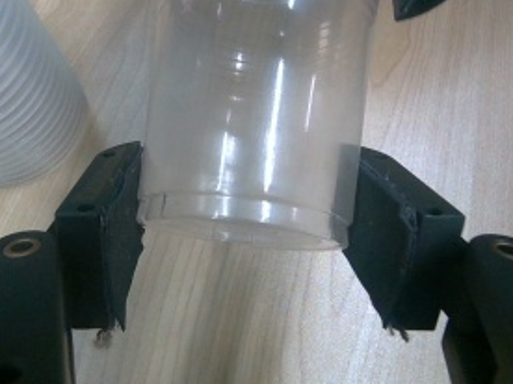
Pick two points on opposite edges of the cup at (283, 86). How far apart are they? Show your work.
Physical size ≈ 4.5 cm
Endpoints: (157, 70), (364, 97)
Size in pixels = √((364 - 157)² + (97 - 70)²) = 209 px
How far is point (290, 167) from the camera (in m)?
0.08
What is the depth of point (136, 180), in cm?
9.2
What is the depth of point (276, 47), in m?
0.08
